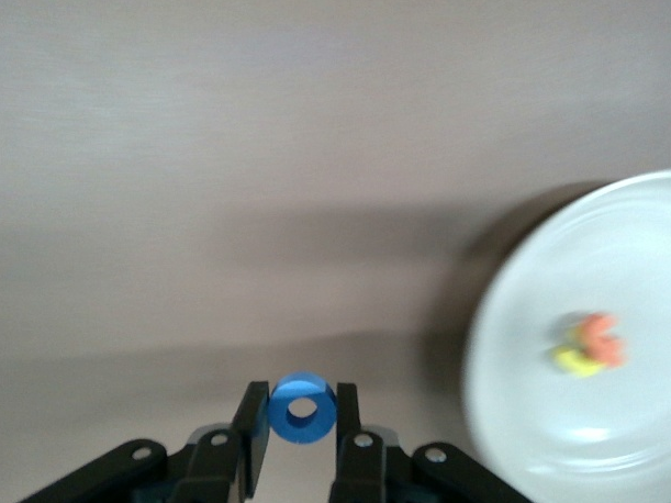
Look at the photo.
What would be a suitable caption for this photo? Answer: A black gripper holds a blue ring beside a white dish containing small orange and yellow pieces.
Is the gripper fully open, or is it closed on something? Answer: It is closed around an object held between its fingers.
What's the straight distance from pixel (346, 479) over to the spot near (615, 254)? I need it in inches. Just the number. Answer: 8
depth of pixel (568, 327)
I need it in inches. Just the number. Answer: 9
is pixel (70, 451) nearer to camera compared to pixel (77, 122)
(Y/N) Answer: N
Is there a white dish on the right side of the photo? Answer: Yes, there is.
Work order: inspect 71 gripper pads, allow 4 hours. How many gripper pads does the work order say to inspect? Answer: 71 gripper pads
